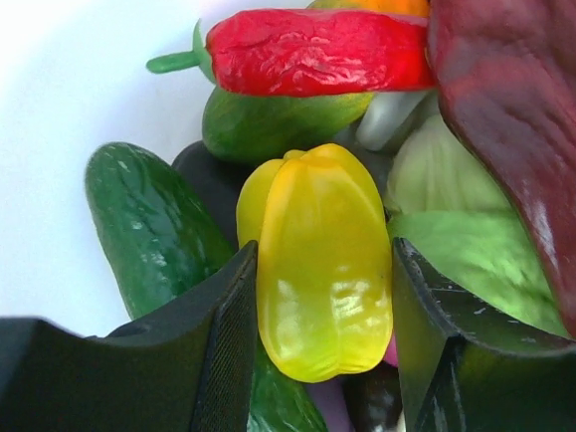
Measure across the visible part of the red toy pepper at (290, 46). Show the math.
Physical size ≈ 2.9 cm
Edge pixels: (290, 9), (290, 96)
Size in pixels = 96 - 9 = 87 px
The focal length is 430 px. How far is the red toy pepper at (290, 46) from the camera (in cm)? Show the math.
Depth = focal length × physical size / size in pixels = 430 × 2.9 / 87 = 14.3 cm
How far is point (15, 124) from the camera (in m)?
0.236
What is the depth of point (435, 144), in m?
0.185
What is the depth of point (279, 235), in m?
0.131
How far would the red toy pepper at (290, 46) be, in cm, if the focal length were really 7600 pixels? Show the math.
Depth = focal length × physical size / size in pixels = 7600 × 2.9 / 87 = 253.3 cm
